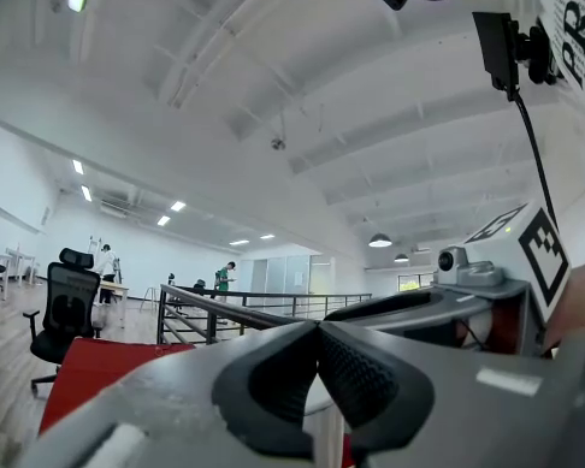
Q1. Between point (421, 189) and point (282, 267), which is further from where the shot was taken? Reply in plain English.
A1. For point (282, 267) versus point (421, 189), the deeper object is point (282, 267).

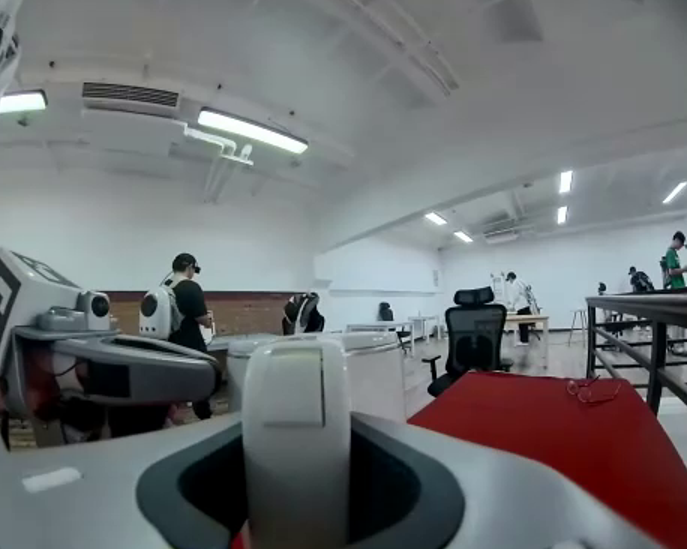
Q2. Between point (305, 248) and point (449, 338), which is further from where the shot was taken? Reply in plain English.
A2. For point (449, 338) versus point (305, 248), the deeper object is point (305, 248).

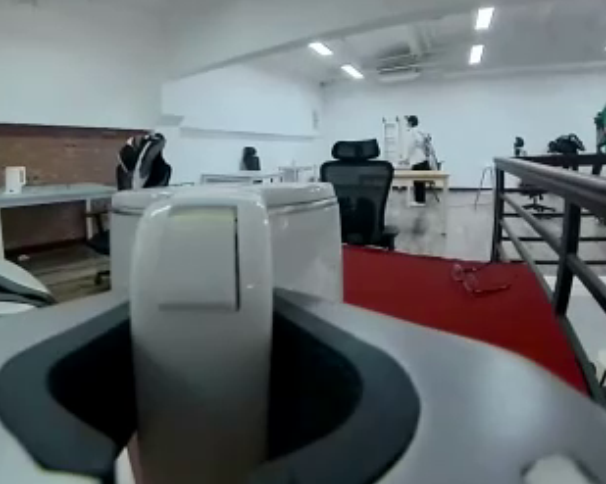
Q3. Between point (163, 57) and point (459, 122), which is further from where the shot was taken? Reply in plain English.
A3. For point (459, 122) versus point (163, 57), the deeper object is point (459, 122).

